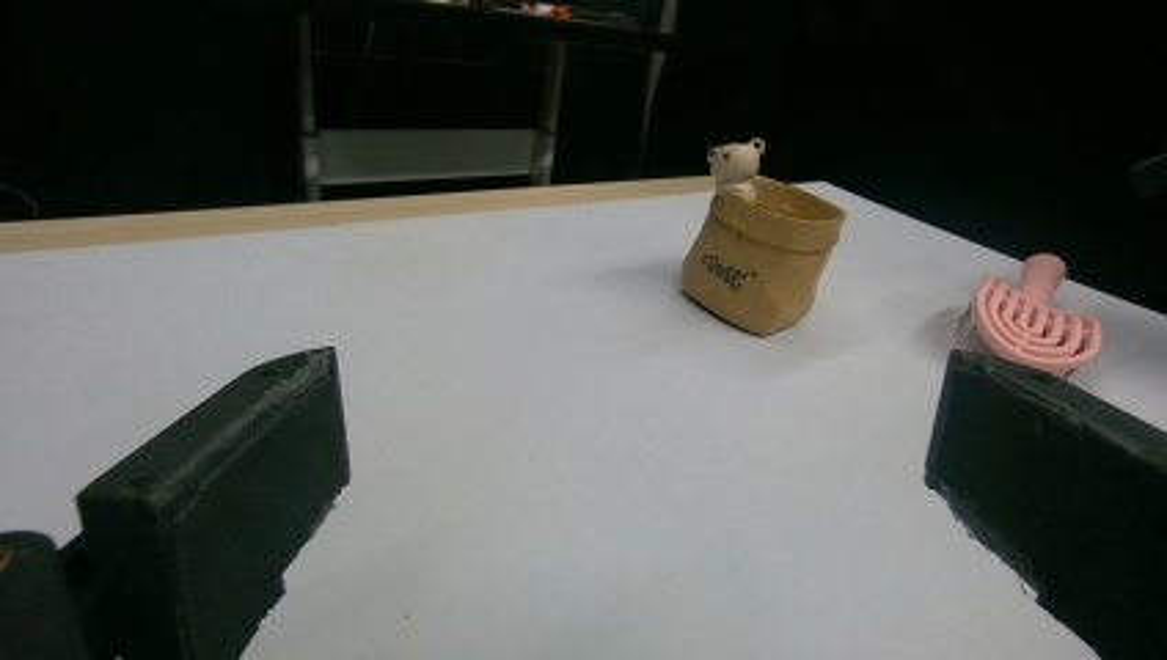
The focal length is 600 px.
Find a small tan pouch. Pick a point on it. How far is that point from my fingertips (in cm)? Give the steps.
Where the fingertips would meet: pixel (637, 364), depth ~ 11.2 cm
Small tan pouch: pixel (761, 257), depth ~ 34.2 cm
Ahead = object depth - fingertip depth = 34.2 - 11.2 = 23.0 cm
Right of the fingertips ~ 9.3 cm
Down from the fingertips ~ -4.8 cm
Total distance = sqrt(ahead**2 + right**2 + down**2) = sqrt(23.0**2 + 9.3**2 + (-4.8)**2) = 25.3 cm
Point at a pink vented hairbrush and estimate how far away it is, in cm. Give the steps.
Location: (1036, 320)
Edges: (976, 292), (1100, 328)
Size in the image = sqrt((1100 - 976)**2 + (328 - 292)**2) = 129 px
Physical size ~ 8.2 cm
Distance from the camera = focal length * physical size / size in the image = 600 * 8.2 / 129 = 38.1 cm
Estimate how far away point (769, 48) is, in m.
1.512
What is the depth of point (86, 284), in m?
0.287
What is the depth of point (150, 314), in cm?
27.5
